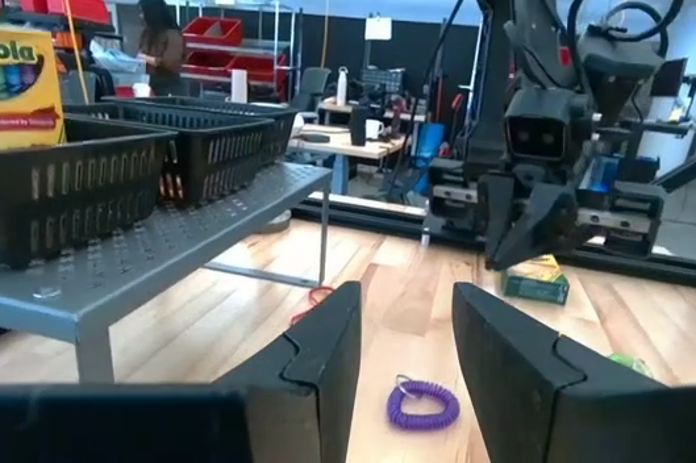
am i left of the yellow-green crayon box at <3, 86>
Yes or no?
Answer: no
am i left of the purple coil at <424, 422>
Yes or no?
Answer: yes
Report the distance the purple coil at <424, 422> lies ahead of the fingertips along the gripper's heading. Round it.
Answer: Projected onto the approach axis, the distance from the fingertips to the purple coil at <424, 422> comes to 14 cm.
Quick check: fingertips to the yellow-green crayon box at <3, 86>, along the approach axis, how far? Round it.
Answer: Only counting the approach direction, the yellow-green crayon box at <3, 86> is forward of the fingertip plane by 13 cm.
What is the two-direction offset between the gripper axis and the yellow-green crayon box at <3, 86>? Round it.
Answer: The sideways and vertical offset from the gripper's axis to the yellow-green crayon box at <3, 86> is 20 cm left and 5 cm up.
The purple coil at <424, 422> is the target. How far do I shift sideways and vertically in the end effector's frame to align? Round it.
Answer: The sideways and vertical offset from the gripper's axis to the purple coil at <424, 422> is 3 cm right and 18 cm down.
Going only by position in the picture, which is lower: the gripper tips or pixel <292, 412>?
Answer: Pixel <292, 412> is lower in the picture.
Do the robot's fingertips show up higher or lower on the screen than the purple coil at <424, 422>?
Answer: In the 2D image, the robot's fingertips appear higher than the purple coil at <424, 422>.
